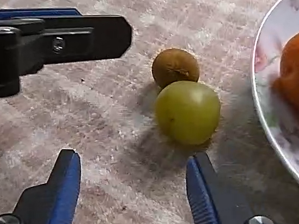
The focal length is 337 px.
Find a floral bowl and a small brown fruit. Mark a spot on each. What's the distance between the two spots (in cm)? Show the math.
Floral bowl: pixel (283, 7), depth: about 18.0 cm
Small brown fruit: pixel (174, 68), depth: about 18.5 cm
Offset across the image: about 7.5 cm
Depth offset = 18.5 - 18.0 = 0.5 cm
Straight-line distance = sqrt(offset across the image^2 + depth offset^2) = sqrt(7.5^2 + 0.5^2) = 7.5 cm
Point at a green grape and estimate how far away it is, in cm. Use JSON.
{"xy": [188, 112], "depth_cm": 16.0}
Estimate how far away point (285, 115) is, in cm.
14.3
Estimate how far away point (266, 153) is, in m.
0.160
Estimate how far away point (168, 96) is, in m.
0.168
